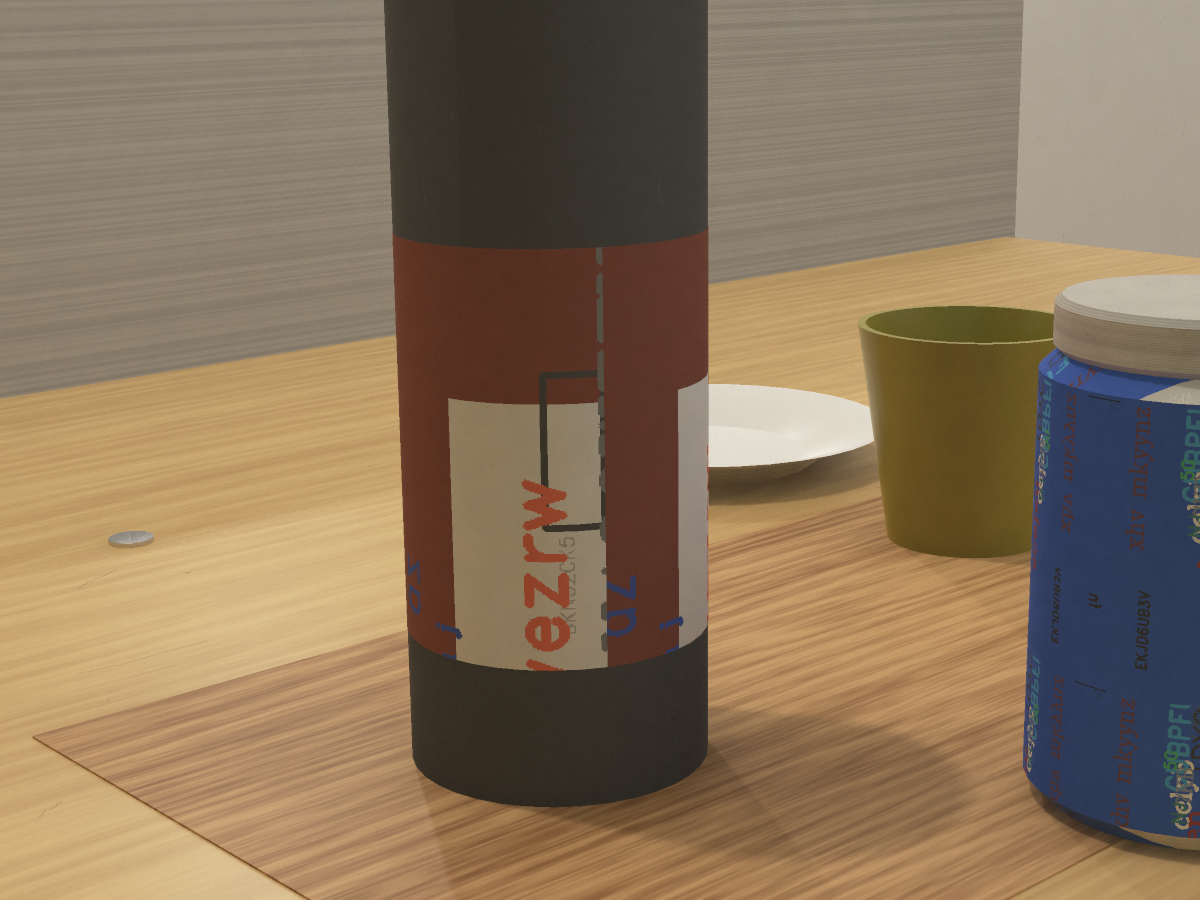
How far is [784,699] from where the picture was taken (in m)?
0.623

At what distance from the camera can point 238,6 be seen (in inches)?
45.07

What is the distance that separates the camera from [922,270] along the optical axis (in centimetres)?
149.9

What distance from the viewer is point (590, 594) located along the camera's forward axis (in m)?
0.531

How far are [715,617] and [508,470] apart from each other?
198mm

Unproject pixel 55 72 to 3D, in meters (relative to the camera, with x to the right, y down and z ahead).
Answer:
(-0.297, -0.206, 1.076)

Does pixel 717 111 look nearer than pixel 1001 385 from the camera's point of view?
No

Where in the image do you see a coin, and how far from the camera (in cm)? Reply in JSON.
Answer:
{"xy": [131, 539], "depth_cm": 80.4}

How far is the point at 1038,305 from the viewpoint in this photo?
1.338 meters

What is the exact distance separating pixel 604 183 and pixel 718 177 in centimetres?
93.9

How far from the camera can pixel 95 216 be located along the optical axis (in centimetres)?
110.6

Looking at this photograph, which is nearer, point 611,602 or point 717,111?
point 611,602

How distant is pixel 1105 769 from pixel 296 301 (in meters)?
0.782

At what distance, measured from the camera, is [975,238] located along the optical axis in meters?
1.649

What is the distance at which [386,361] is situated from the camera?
3.858 ft

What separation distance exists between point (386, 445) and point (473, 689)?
0.435 meters

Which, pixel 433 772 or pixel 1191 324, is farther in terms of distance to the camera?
pixel 433 772

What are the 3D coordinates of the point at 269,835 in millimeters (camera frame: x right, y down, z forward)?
(-89, 104, 529)
